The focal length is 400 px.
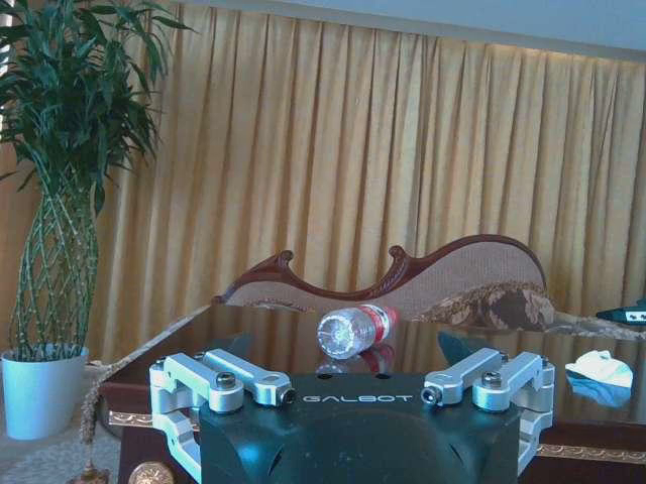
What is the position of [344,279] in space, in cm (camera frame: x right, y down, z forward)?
(12.8, 21.0, 255.1)

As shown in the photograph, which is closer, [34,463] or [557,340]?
[557,340]

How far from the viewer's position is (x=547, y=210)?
8.672 ft

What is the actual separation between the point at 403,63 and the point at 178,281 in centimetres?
199.0

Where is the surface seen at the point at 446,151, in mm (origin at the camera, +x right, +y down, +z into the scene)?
(797, -625, 2593)

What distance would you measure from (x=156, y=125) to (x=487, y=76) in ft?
7.039

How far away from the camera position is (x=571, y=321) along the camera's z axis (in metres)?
1.729

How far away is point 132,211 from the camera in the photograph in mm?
2447

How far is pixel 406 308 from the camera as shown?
76.57 inches

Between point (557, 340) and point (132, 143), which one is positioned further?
point (132, 143)

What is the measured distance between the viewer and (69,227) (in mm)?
1769

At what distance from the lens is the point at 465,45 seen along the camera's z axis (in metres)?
2.600

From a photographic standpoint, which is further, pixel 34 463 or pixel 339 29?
pixel 339 29

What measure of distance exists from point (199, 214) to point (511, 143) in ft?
6.875

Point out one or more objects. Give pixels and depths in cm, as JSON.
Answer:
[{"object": "small pale crumpled scrap", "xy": [600, 367], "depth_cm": 52.9}]

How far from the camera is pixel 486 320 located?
5.697ft

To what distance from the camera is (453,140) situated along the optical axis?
2618mm

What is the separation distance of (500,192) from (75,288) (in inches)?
99.34
